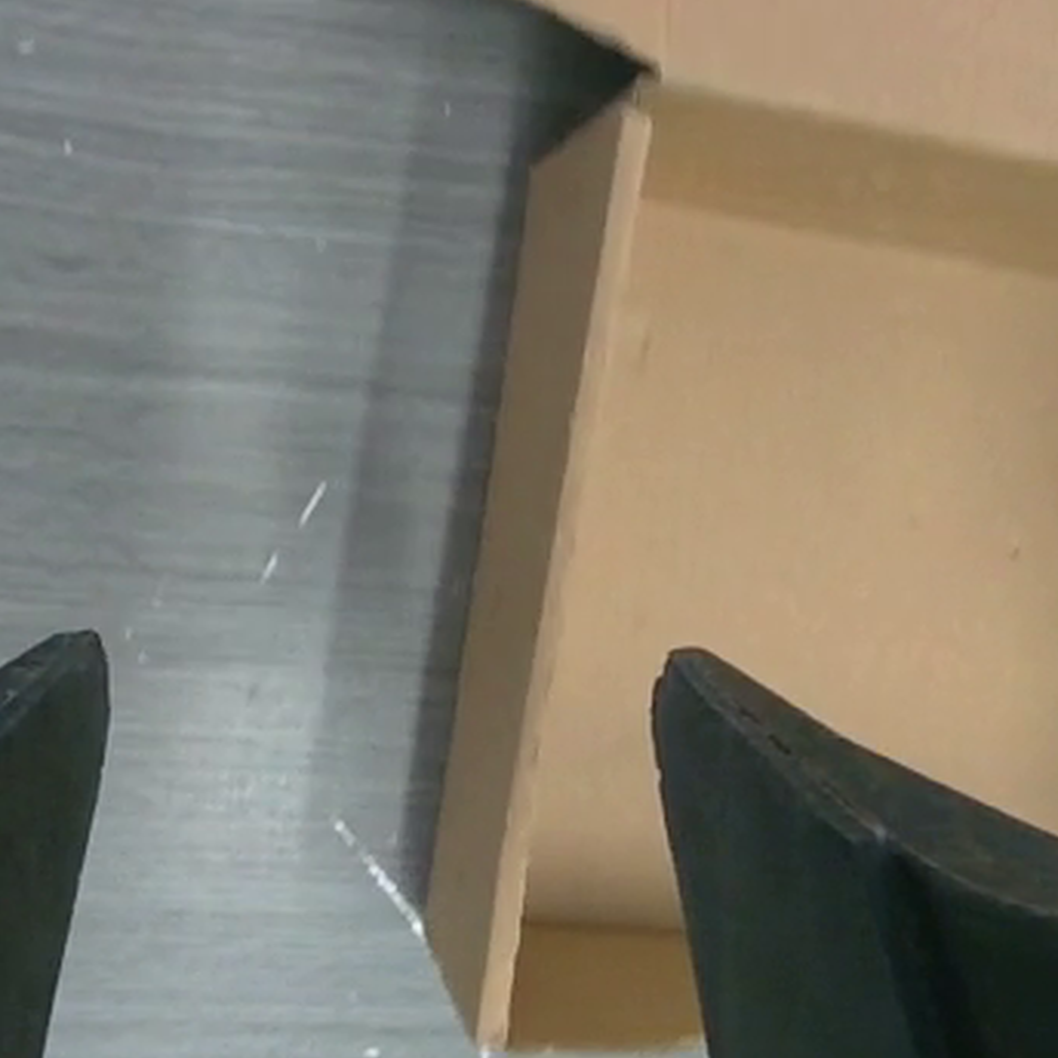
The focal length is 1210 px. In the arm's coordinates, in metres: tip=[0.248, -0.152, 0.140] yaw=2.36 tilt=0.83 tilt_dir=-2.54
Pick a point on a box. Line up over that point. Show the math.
Box: pixel (933, 395)
Where the gripper would land: (262, 548)
Gap right in the image: about 0.166 m
Gap up in the image: about 0.038 m
Image right, in the arm's axes = (cos(yaw), sin(yaw)) = (cos(2.36), sin(2.36)) = (-0.710, 0.704)
Image up, in the arm's axes = (-sin(yaw), cos(yaw)) = (-0.704, -0.710)
Move = gap right * image right + gap up * image up = 0.166 * (-0.710, 0.704) + 0.038 * (-0.704, -0.710) = (-0.145, 0.090) m
New position = tip + move = (0.248, -0.152) + (-0.145, 0.090) = (0.103, -0.062) m
Distance to move = sqrt((-0.145)^2 + 0.090^2) = 0.171 m
Already lined up (within 0.02 m)? 0.171 >= 0.02, so no
